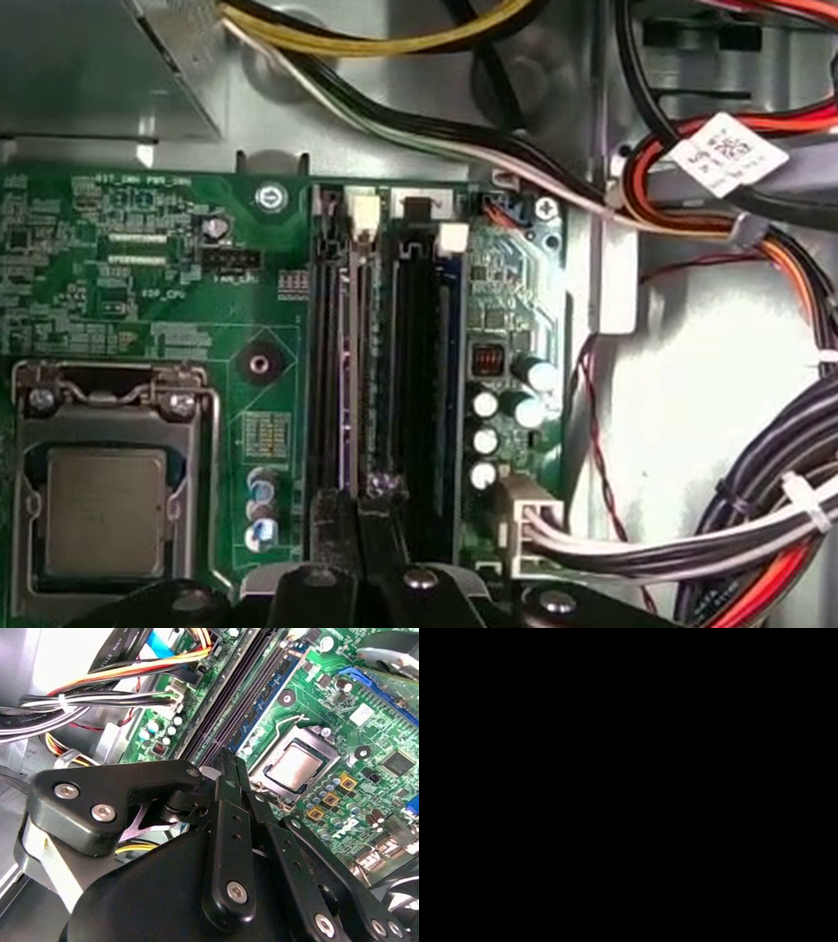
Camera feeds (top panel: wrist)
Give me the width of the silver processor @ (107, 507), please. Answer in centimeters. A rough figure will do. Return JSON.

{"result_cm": 3}

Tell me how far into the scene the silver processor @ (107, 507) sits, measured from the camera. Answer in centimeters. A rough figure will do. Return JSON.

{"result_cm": 20}

